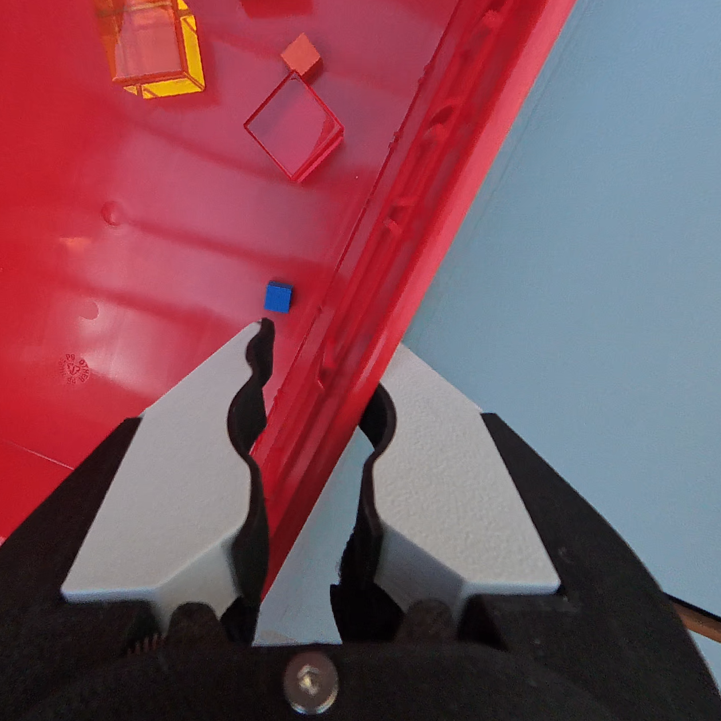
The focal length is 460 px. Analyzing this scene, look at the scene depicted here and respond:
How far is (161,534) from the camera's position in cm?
6.8

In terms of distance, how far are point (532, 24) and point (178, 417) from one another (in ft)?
0.330

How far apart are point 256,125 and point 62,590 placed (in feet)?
0.533

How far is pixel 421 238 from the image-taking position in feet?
0.325

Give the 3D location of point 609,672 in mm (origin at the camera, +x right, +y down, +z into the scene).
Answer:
(29, 37, 57)

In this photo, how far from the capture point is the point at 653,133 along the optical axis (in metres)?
0.282

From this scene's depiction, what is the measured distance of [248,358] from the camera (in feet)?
0.363

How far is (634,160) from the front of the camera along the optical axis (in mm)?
286

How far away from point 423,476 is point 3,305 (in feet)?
0.671

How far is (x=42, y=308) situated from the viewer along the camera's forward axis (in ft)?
0.623

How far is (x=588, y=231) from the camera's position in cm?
29.7

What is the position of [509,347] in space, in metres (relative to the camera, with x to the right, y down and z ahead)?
(0.095, -0.008, 0.317)

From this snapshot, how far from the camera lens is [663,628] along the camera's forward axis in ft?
0.205

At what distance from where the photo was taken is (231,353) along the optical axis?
0.364 feet

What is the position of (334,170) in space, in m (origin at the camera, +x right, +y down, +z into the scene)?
(-0.012, -0.074, 0.179)
